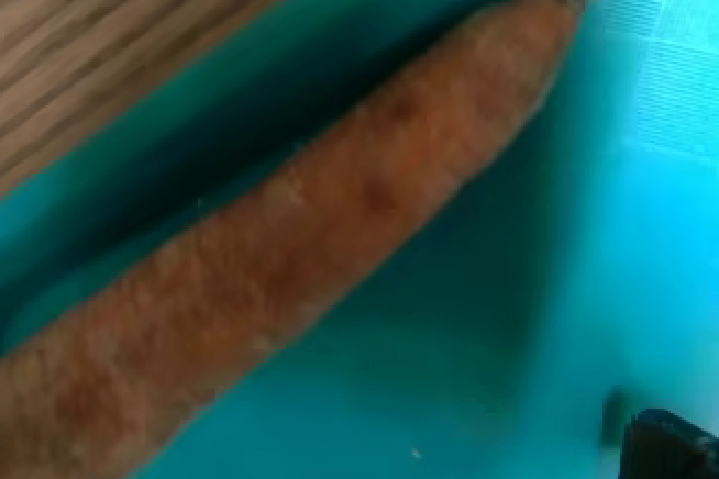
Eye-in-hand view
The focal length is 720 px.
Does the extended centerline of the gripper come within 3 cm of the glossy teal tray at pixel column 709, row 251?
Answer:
no
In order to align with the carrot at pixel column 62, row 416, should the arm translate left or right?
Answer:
Left, no doubt.
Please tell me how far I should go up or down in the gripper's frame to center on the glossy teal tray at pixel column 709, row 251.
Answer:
It's 2.4 cm up in the gripper's frame.
